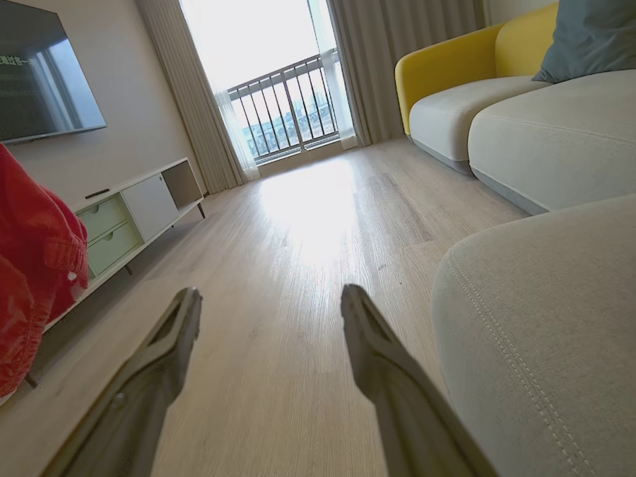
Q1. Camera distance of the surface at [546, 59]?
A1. Approx. 154.5 cm.

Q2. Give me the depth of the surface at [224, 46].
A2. Approx. 321.6 cm.

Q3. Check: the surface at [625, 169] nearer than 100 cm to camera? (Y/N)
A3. Y.

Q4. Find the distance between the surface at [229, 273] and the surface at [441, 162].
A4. Approx. 128.3 cm.

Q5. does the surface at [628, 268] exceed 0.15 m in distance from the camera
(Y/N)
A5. Y.

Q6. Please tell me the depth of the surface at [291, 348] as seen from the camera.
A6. Approx. 94.5 cm.

